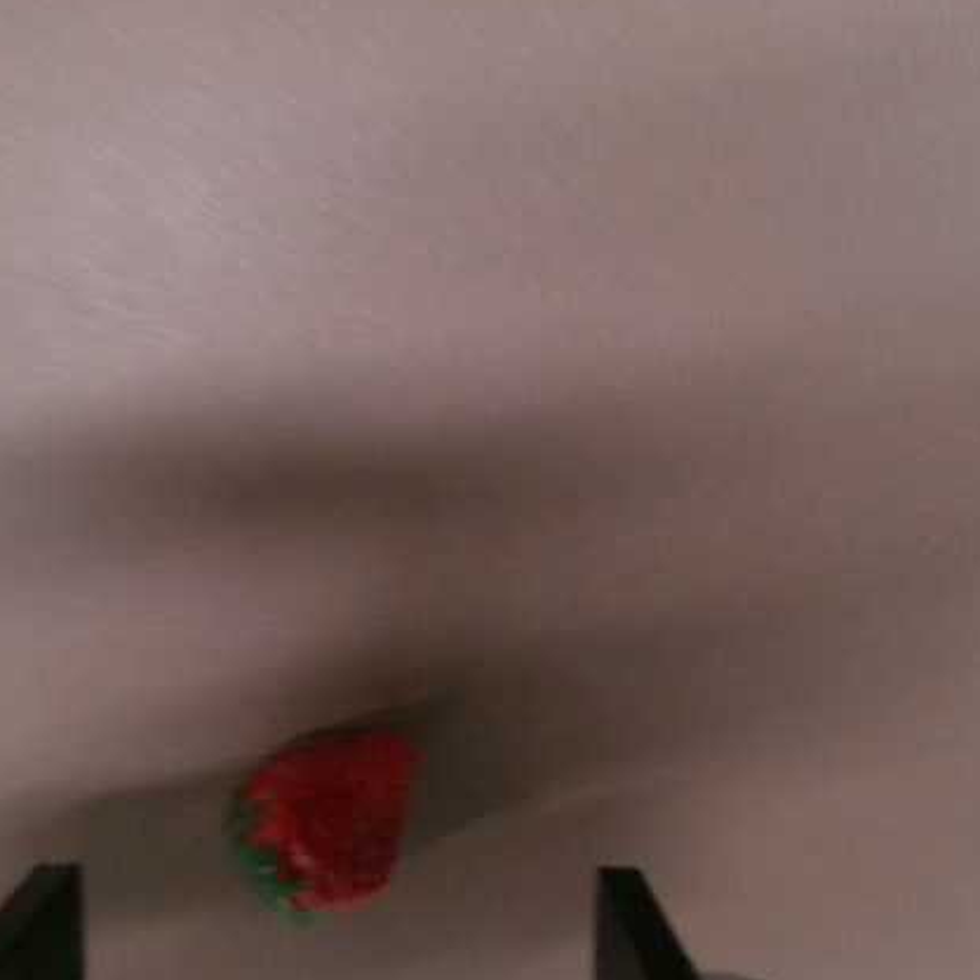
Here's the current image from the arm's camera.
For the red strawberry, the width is 31 mm.
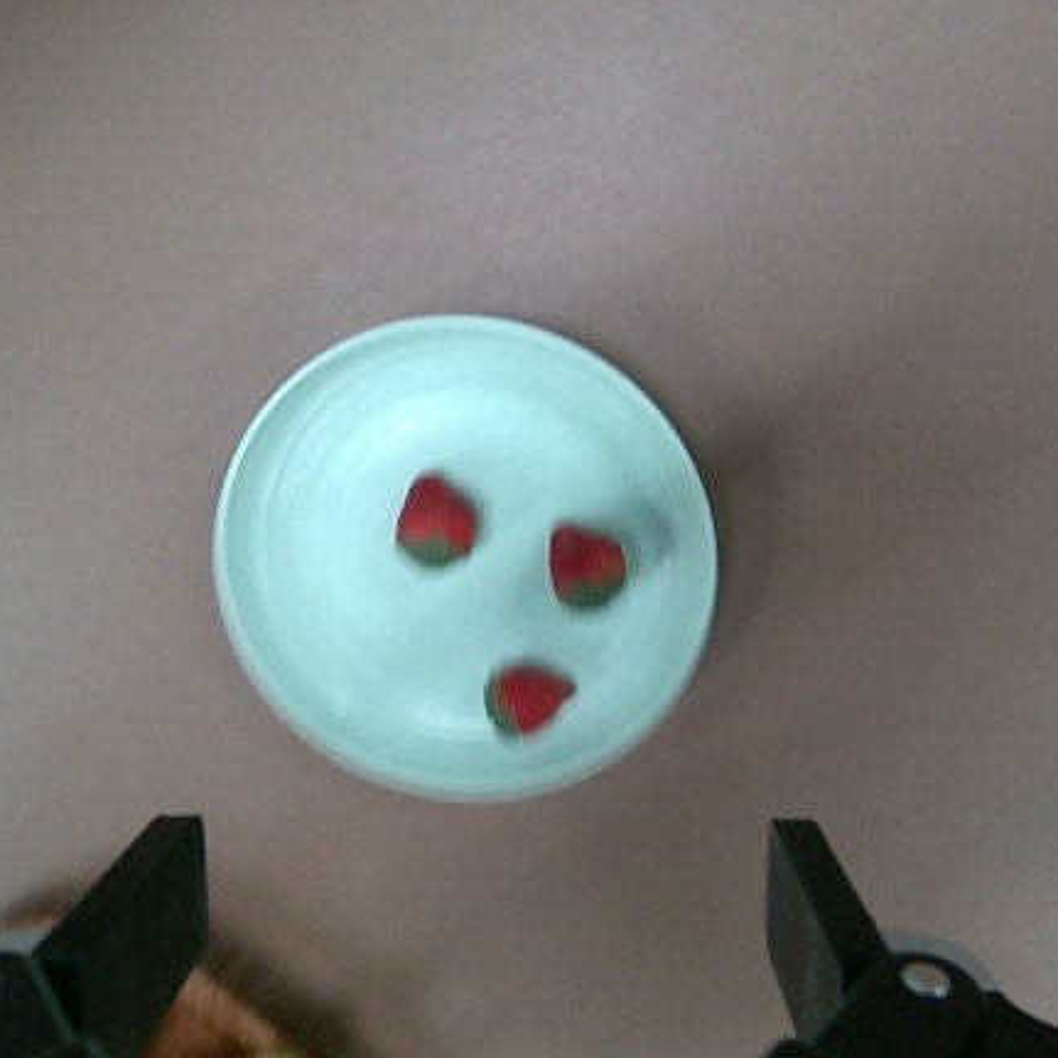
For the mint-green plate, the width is 195 mm.
